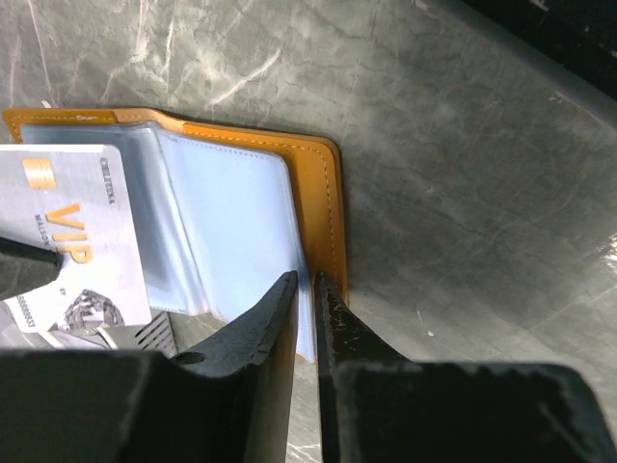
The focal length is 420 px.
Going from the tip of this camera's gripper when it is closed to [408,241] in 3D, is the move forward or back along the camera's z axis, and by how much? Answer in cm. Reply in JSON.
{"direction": "back", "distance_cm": 2.7}

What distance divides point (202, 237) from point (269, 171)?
55 mm

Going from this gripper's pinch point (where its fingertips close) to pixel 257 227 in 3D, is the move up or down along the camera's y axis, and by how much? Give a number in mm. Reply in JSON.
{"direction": "up", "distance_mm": 20}

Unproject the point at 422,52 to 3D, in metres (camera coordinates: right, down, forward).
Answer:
(0.026, -0.040, 0.093)

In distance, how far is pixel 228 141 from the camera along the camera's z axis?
5.48 inches

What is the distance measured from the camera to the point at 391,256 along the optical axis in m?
0.128

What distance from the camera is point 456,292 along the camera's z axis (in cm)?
12.0

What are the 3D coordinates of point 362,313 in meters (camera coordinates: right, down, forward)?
(0.020, 0.030, 0.150)

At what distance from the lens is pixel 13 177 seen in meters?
0.147

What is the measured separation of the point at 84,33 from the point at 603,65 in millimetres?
174

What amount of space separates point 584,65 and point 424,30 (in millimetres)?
33

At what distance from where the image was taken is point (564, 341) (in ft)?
0.352

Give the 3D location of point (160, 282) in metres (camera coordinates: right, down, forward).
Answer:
(-0.069, 0.024, 0.198)

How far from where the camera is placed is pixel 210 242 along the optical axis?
6.73 inches

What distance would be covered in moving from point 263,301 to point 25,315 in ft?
0.415

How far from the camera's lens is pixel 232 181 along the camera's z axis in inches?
5.69

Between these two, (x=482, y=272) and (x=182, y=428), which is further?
(x=482, y=272)

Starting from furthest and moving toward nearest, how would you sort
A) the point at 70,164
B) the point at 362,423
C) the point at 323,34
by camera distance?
the point at 70,164
the point at 323,34
the point at 362,423

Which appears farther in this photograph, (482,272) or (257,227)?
(257,227)

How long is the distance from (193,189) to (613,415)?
152 mm

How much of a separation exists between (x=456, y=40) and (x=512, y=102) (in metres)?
0.018

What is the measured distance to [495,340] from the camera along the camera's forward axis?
121mm

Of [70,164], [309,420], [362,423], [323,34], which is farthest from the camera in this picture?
[309,420]

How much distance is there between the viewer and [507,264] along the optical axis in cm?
10.6

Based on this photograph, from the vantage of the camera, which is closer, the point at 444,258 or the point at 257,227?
the point at 444,258

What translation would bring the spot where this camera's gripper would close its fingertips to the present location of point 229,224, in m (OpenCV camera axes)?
(-0.029, -0.021, 0.008)

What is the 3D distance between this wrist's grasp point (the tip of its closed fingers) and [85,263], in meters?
0.092
